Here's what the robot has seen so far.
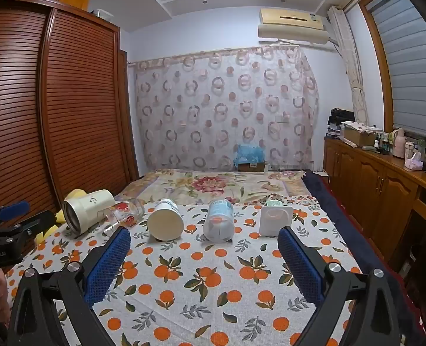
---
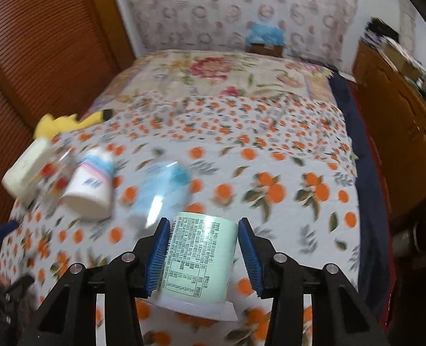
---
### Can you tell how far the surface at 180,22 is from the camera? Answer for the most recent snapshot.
About 4.6 feet

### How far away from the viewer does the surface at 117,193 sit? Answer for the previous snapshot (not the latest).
About 4.2 feet

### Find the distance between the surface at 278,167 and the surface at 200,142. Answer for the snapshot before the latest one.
About 3.3 feet

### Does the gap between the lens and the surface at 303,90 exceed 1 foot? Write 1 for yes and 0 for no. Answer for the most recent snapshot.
1

